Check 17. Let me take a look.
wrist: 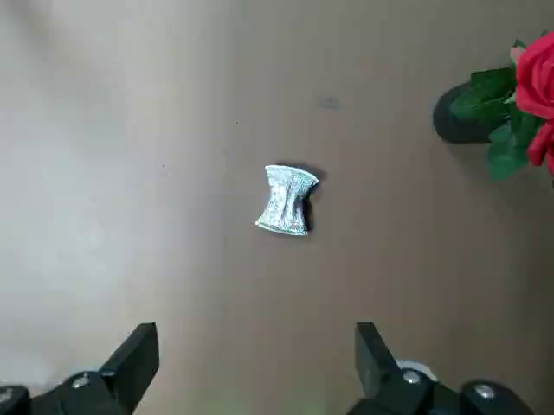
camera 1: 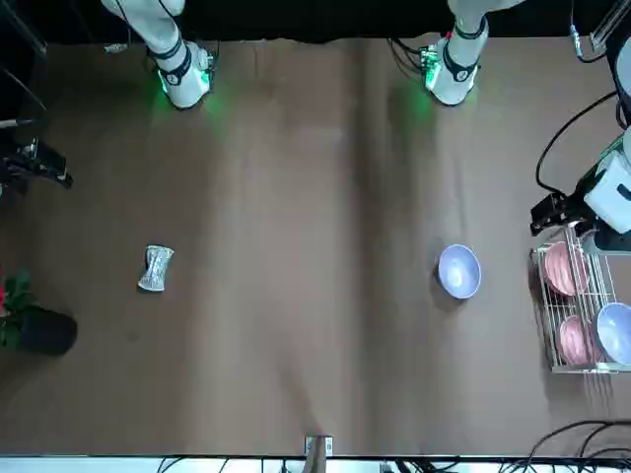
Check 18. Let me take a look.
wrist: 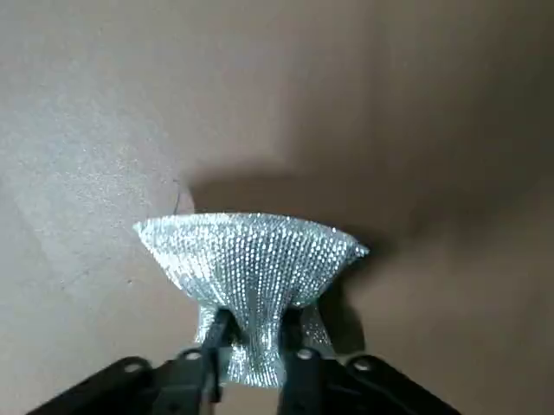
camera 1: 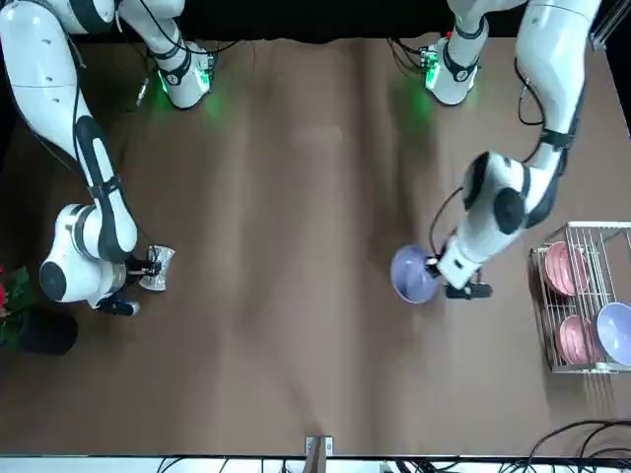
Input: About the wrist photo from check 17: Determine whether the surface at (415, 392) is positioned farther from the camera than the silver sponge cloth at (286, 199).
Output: Nope.
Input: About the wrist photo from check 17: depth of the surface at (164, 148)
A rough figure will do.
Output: 61 cm.
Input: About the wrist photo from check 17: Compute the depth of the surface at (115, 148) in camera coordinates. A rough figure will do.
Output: 61 cm.
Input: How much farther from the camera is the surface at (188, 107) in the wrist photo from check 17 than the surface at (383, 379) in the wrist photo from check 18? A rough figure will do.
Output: 50 cm.
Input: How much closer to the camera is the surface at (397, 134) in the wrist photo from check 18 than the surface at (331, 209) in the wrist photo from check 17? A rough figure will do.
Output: 48 cm.
